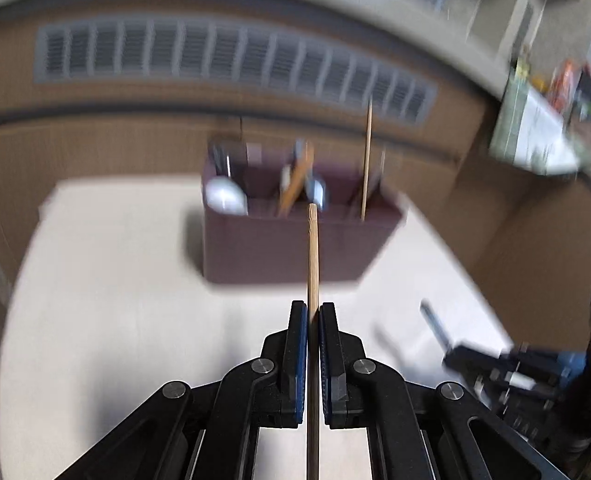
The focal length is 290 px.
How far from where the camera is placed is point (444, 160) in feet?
1.641

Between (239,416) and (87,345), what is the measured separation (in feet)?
0.692

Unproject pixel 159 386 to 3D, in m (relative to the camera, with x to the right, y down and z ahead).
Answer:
(-0.108, 0.115, 0.185)

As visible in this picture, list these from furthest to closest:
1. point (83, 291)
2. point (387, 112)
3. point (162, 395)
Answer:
point (387, 112), point (83, 291), point (162, 395)

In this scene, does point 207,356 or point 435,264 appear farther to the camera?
point 435,264

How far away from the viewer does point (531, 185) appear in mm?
647

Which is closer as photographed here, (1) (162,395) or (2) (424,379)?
(1) (162,395)

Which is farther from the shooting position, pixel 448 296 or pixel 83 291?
pixel 448 296

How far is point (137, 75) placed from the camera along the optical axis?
261 mm

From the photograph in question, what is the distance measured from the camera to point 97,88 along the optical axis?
25.0 centimetres

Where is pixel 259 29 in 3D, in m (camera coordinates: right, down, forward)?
(-0.046, -0.248, 0.268)

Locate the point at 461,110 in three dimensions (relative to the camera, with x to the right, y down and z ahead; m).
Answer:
(0.303, -0.238, 0.422)

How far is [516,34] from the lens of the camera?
0.624 metres

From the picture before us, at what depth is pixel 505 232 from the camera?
0.747 m

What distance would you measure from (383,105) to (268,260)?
301 millimetres

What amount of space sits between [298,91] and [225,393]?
361 mm

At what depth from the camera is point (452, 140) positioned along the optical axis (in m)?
0.464

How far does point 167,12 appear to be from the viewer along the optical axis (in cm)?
22.0

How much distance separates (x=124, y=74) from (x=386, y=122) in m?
0.384

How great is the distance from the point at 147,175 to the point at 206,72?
16.3 centimetres

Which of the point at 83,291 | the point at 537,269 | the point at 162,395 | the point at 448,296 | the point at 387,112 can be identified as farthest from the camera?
the point at 537,269

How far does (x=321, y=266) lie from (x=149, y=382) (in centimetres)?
19.2

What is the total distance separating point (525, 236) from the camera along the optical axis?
0.675 metres
